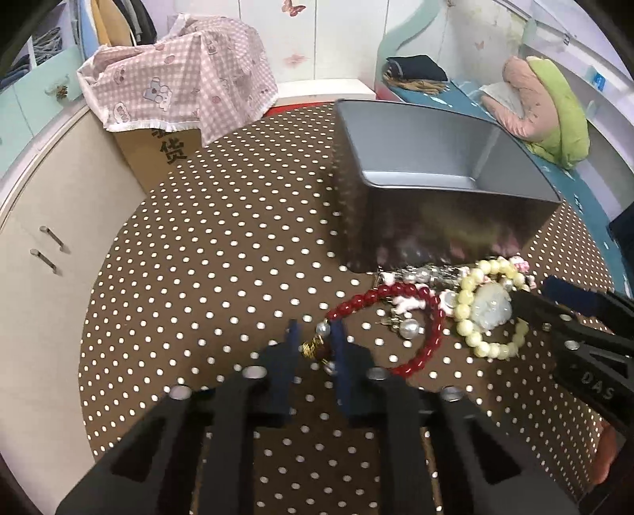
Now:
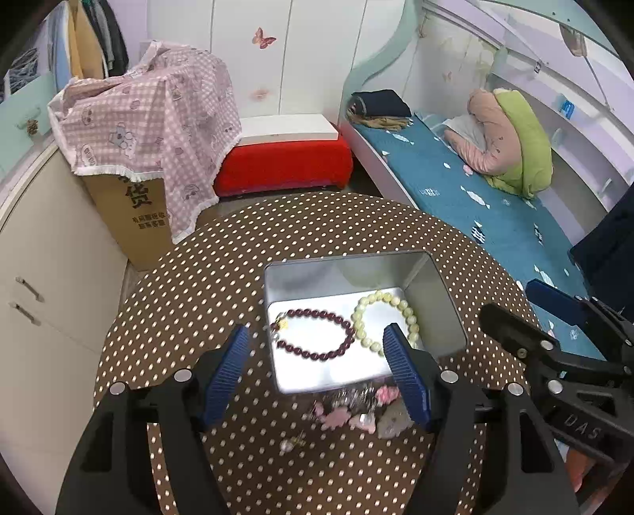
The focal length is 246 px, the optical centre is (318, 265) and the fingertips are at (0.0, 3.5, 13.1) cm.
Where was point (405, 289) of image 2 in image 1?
[478, 177]
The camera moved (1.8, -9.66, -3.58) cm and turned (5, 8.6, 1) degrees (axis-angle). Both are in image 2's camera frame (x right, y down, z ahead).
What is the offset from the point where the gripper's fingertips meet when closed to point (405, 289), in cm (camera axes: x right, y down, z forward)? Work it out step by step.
Match in image 1: (478, 177)
Lens distortion: too large to triangulate
Estimated depth ≈ 24.6 cm
Right of the camera ≈ 9.1 cm
Down from the camera ≈ 2.5 cm
Offset = (right, down, depth) - fingertips = (9.1, 2.5, 24.6) - (0.0, 3.5, 13.1) = (9.1, -1.0, 11.5) cm
Would the fingertips close on that exact spot? no
